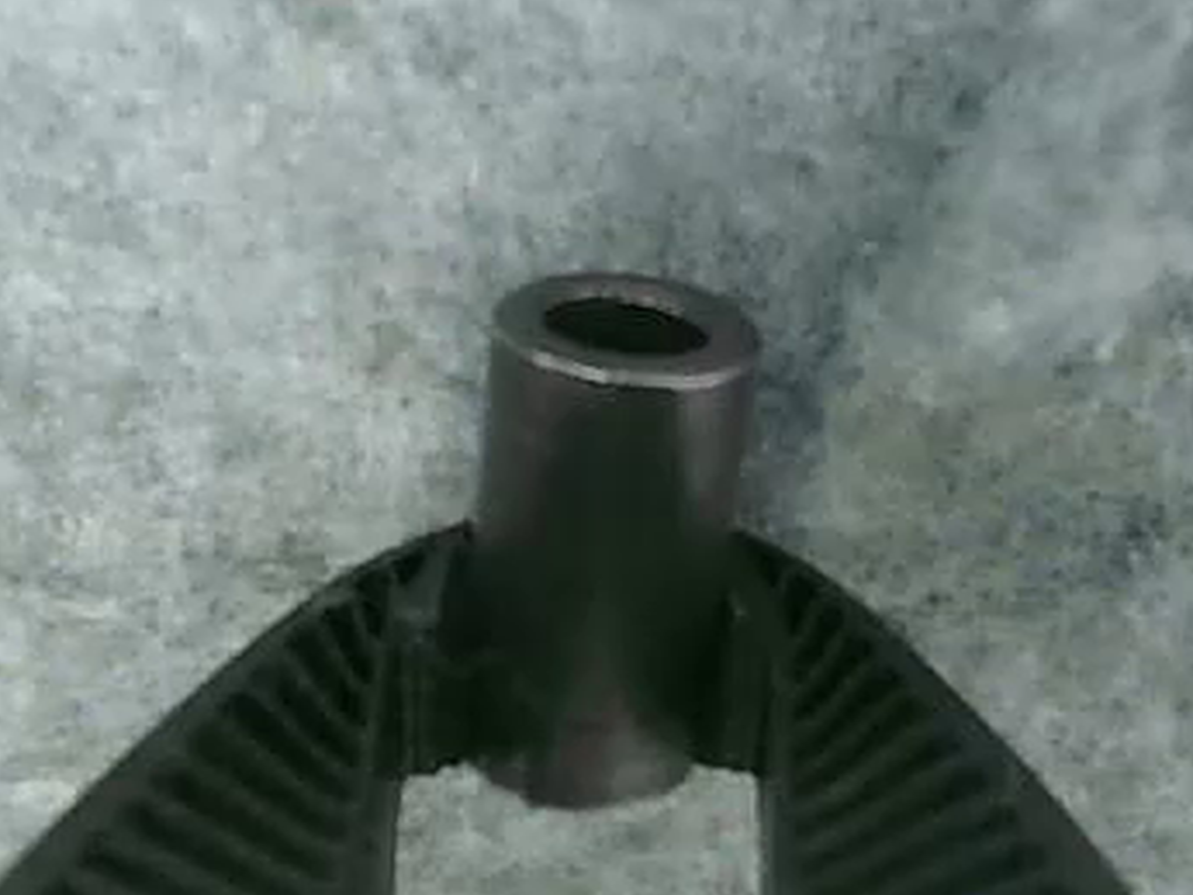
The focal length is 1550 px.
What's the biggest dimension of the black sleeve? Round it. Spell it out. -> Four centimetres.
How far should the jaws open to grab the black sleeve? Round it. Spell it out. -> Two centimetres.
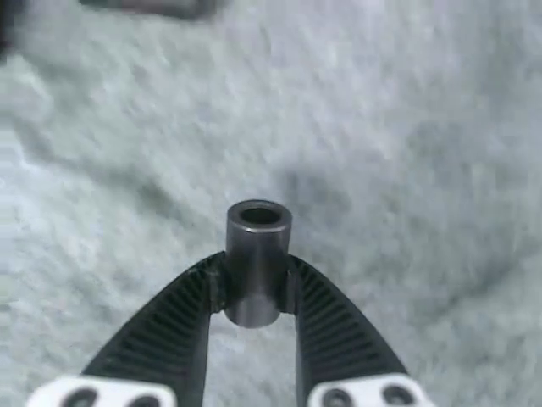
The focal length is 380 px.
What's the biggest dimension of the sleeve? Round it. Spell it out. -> Four centimetres.
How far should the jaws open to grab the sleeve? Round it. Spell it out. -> Two centimetres.
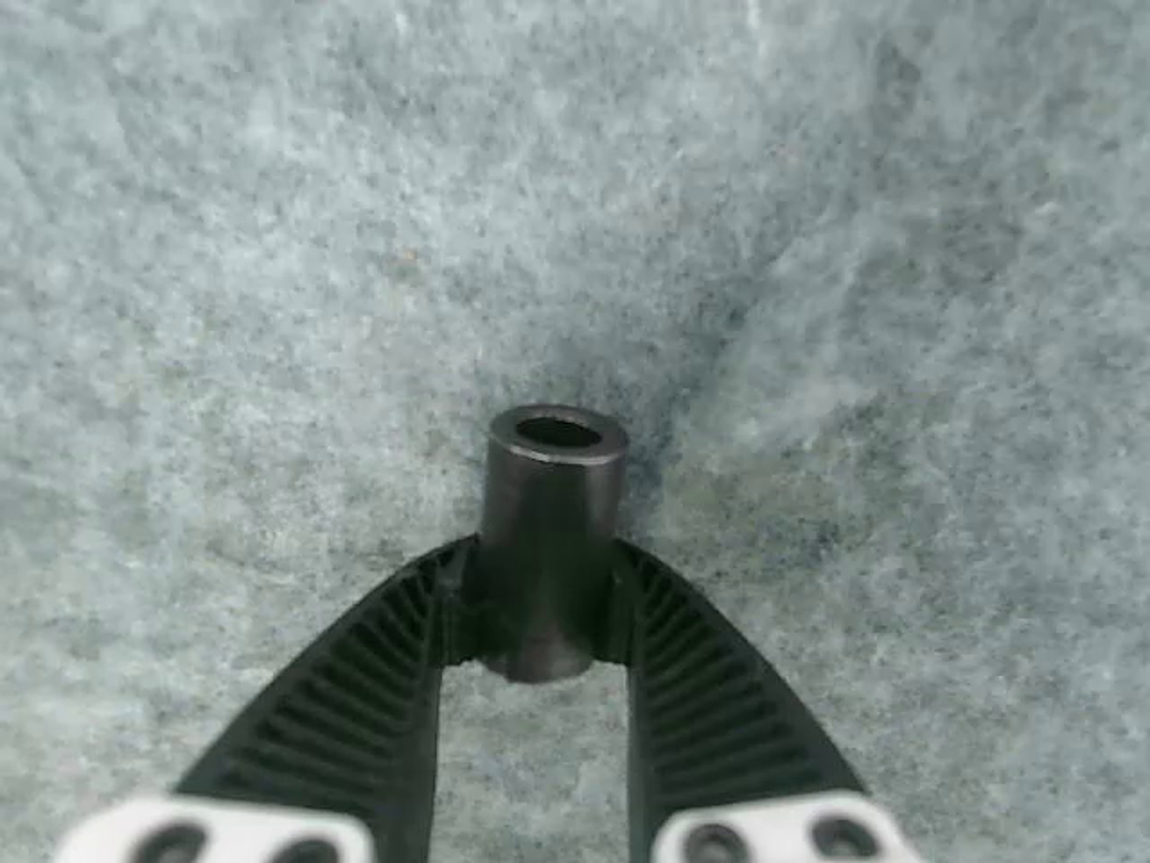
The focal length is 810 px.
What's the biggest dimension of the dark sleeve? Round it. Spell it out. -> Four centimetres.
